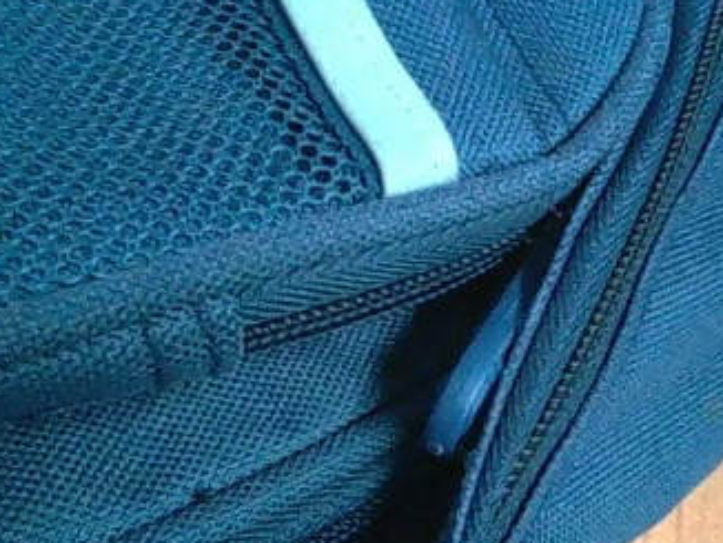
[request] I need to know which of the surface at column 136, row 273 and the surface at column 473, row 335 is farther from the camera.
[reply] The surface at column 473, row 335.
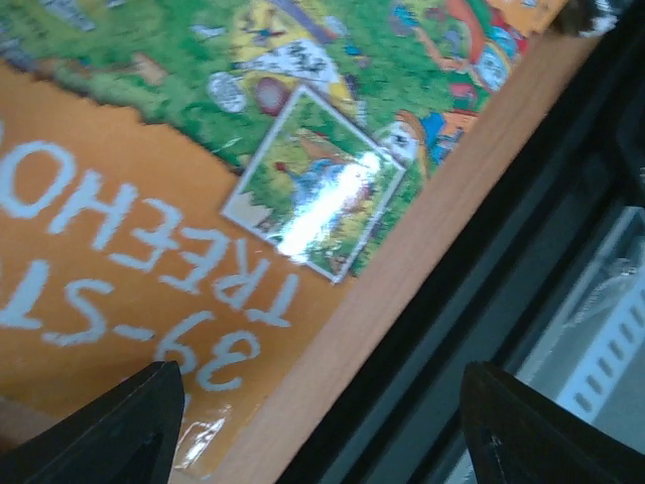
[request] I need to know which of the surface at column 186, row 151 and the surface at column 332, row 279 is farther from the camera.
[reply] The surface at column 332, row 279.
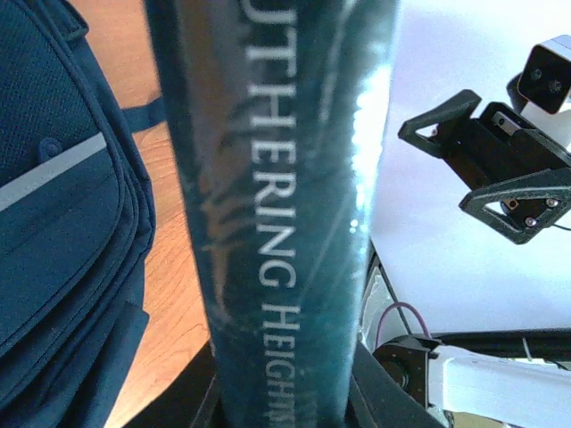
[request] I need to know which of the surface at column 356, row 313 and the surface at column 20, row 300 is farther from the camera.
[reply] The surface at column 20, row 300.
